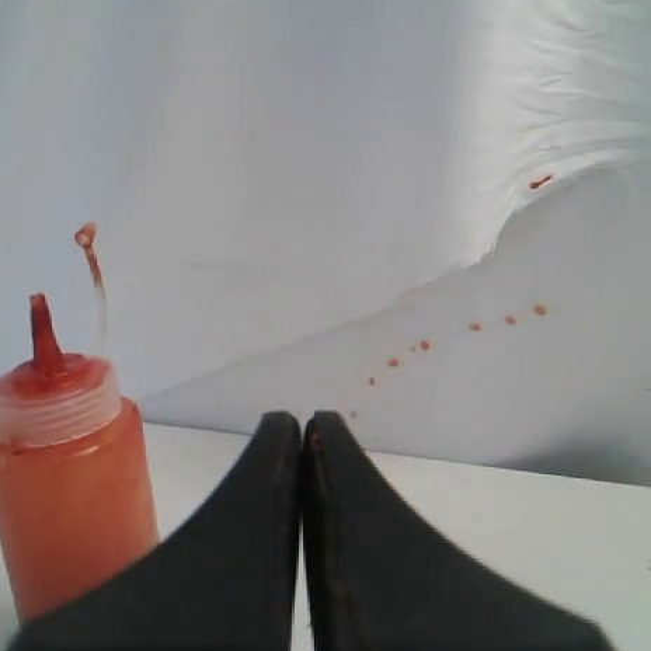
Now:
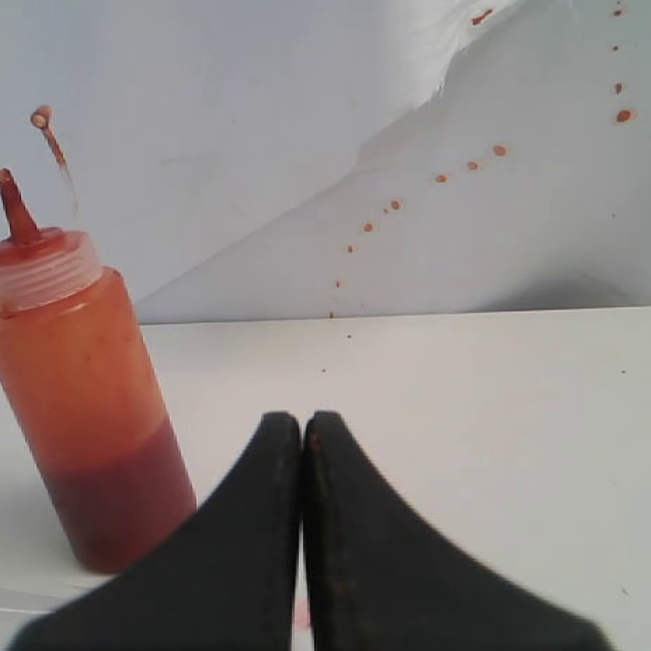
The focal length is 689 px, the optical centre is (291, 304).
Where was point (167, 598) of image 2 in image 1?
on the gripper
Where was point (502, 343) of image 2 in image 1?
[524, 509]
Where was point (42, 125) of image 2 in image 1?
[85, 244]
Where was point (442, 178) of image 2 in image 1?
[477, 327]
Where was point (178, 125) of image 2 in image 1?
[216, 235]
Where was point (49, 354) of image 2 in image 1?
[52, 498]
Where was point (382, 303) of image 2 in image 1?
[398, 441]
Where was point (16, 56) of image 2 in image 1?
[64, 146]
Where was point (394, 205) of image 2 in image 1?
[424, 345]
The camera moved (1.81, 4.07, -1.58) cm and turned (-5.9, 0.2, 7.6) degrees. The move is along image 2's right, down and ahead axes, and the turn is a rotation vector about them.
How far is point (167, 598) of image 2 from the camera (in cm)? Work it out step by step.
In image 1: it moves with the camera, so can't triangulate
Depth ≈ 6.2 cm
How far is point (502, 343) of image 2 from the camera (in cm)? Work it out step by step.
In image 1: (524, 509)
Lens distortion: small
With the camera's turn undone = (524, 509) rotated by (5.9, -0.2, -7.6) degrees = (536, 402)
Disparity in y = 402 - 343 = 59 px
Pixels from centre = 402 - 304 = 98 px
Depth = (focal length × move down - pixels from centre × move ahead) / disparity = (689 × 4.07 - 98 × (-1.58)) / 59 = (2804.23 - (-154.84)) / 59 = 2959.07 / 59 = 50.2 cm
